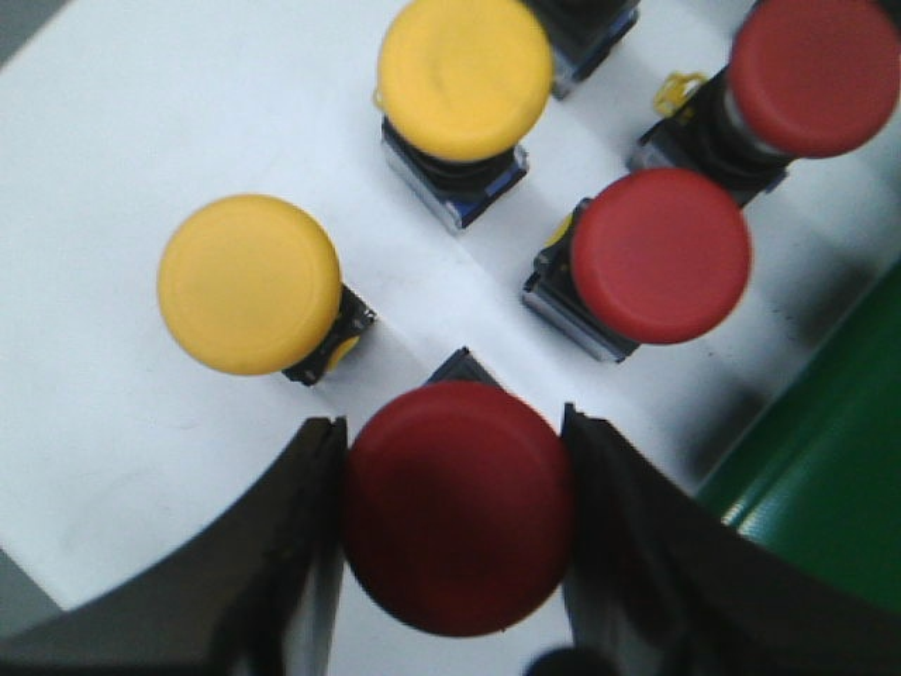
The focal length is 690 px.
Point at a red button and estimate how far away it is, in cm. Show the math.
Position in the image: (662, 245)
Endpoints: (572, 256), (749, 256)
Size in the image = 749 - 572 = 177 px
Physical size ≈ 3.7 cm
Depth = focal length × physical size / size in the image = 690 × 3.7 / 177 = 14.4 cm
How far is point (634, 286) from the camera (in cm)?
14.7
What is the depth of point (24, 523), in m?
0.210
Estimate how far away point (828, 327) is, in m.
0.224
